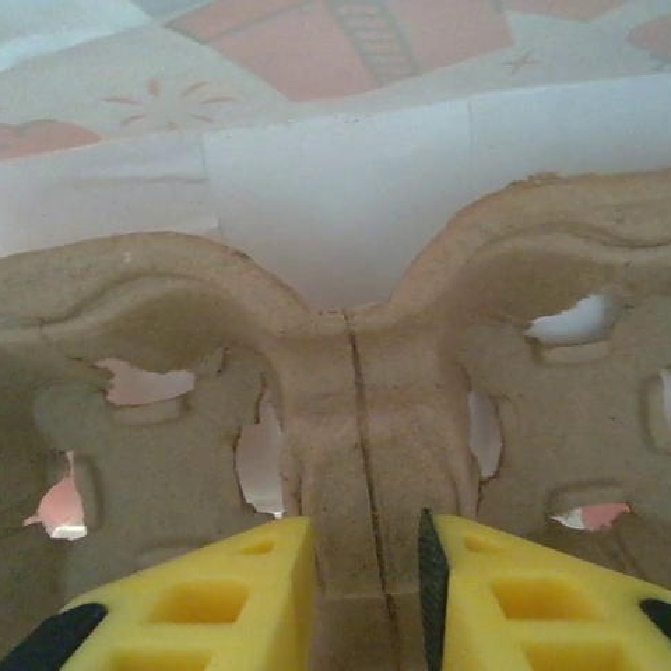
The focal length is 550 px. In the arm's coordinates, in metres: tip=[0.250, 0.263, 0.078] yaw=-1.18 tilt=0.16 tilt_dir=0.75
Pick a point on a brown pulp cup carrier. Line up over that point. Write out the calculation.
Brown pulp cup carrier: at (338, 378)
Going straight down, the gripper lands at: (369, 537)
Error right in the picture ≈ -0.005 m
Error up in the picture ≈ 0.027 m
Picture right, in the arm's axes = (cos(yaw), sin(yaw)) = (cos(-1.18), sin(-1.18)) = (0.381, -0.925)
Picture up, in the arm's axes = (-sin(yaw), cos(yaw)) = (0.925, 0.381)
Move = error right × picture right + error up × picture up = -0.005 × (0.381, -0.925) + 0.027 × (0.925, 0.381) = (0.023, 0.015) m
Goal = tip + move = (0.250, 0.263) + (0.023, 0.015) = (0.273, 0.278) m
Distance to move = √(0.023² + 0.015²) = 0.027 m
Lined up before moving (within 0.02 m)? 0.027 ≥ 0.02, so no
